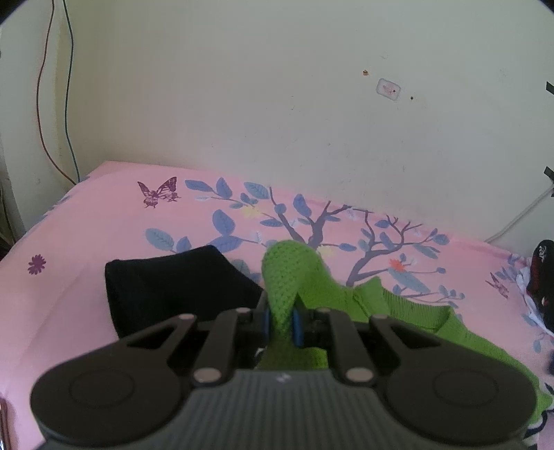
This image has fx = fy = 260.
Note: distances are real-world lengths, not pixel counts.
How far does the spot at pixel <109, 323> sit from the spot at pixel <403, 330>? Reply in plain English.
The spot at pixel <403, 330> and the spot at pixel <109, 323> sit about 21.0 cm from each other.
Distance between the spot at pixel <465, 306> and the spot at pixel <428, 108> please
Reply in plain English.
The distance from the spot at pixel <465, 306> to the spot at pixel <428, 108> is 30.3 cm.
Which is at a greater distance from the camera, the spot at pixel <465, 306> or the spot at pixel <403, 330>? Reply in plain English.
Of the spot at pixel <465, 306> and the spot at pixel <403, 330>, the one with the larger depth is the spot at pixel <465, 306>.
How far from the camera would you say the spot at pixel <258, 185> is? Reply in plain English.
The distance from the camera to the spot at pixel <258, 185> is 40.8 cm.
